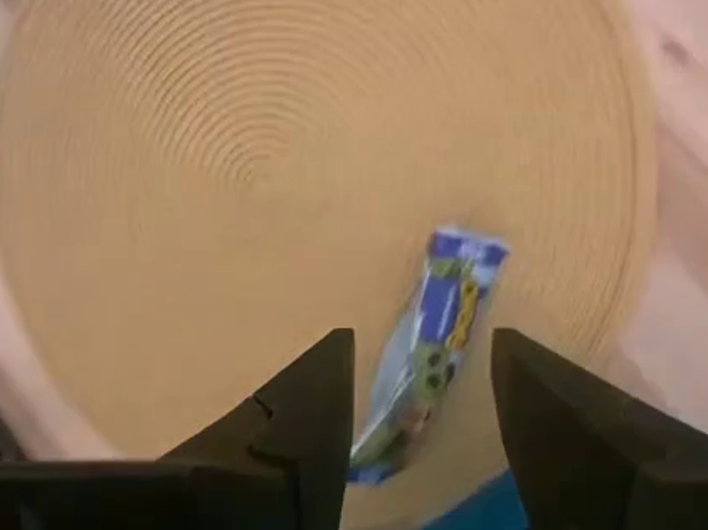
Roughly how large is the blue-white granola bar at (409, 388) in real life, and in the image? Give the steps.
Physical size ≈ 12.8 cm
Endpoints: (370, 483), (474, 232)
Apparent size = sqrt((474 - 370)^2 + (483 - 232)^2) = 272 px
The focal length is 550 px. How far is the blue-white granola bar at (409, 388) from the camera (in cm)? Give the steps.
Distance from the camera = focal length * physical size / apparent size = 550 * 12.8 / 272 = 25.9 cm
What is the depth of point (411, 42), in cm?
25.6
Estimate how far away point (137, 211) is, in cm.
31.2
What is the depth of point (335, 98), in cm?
26.5
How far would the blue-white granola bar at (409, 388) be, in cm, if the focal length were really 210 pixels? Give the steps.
Distance from the camera = focal length * physical size / apparent size = 210 * 12.8 / 272 = 9.9 cm
